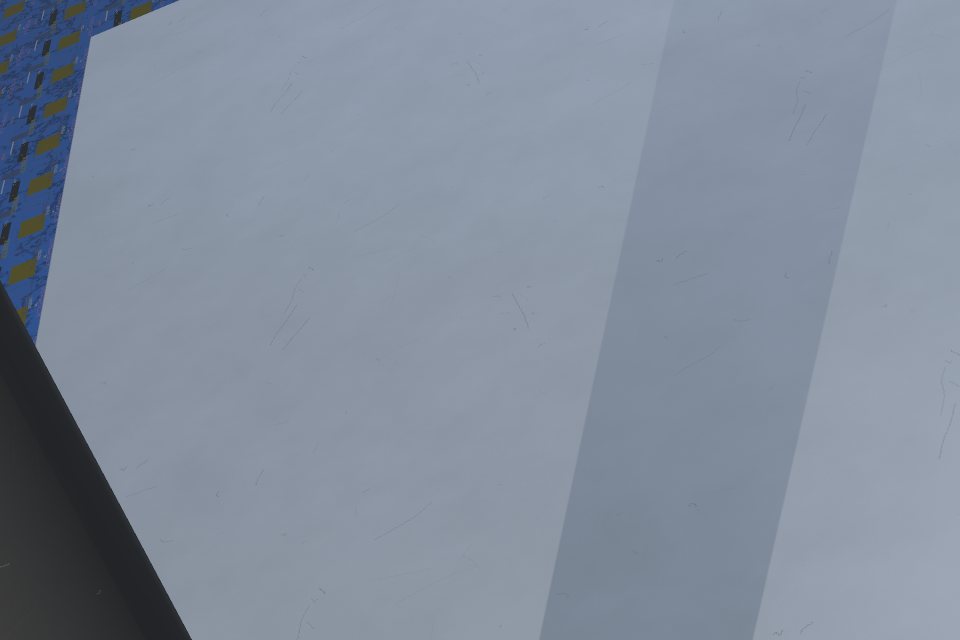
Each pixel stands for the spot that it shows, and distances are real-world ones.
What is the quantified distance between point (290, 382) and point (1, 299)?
725mm

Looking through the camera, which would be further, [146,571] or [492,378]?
[492,378]

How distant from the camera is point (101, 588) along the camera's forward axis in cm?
48.8

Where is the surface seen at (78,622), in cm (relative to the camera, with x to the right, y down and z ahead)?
(-8.9, 6.7, 48.4)

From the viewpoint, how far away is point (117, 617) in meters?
0.49

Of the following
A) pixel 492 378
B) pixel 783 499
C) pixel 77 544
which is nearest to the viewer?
pixel 77 544

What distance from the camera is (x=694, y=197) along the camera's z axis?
1.19 meters

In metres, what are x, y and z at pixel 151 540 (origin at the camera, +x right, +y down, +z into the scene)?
(-0.169, 0.113, 1.120)

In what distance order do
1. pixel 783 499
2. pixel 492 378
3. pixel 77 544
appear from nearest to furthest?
pixel 77 544 < pixel 783 499 < pixel 492 378

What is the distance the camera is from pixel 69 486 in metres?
0.48

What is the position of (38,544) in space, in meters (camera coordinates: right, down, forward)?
(-0.096, 0.049, 0.474)

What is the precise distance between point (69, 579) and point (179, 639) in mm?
43

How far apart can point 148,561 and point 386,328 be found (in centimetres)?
68.7

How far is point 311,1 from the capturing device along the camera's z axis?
164.9cm

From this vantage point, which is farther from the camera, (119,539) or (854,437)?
(854,437)

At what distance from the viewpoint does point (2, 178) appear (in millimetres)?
3763

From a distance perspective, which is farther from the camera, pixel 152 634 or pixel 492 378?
pixel 492 378

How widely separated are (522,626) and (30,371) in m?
0.50

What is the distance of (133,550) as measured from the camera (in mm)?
503

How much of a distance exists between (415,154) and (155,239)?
183mm

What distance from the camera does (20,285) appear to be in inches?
132.98

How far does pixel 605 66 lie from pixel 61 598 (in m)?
0.93

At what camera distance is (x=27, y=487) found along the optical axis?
47.1 centimetres
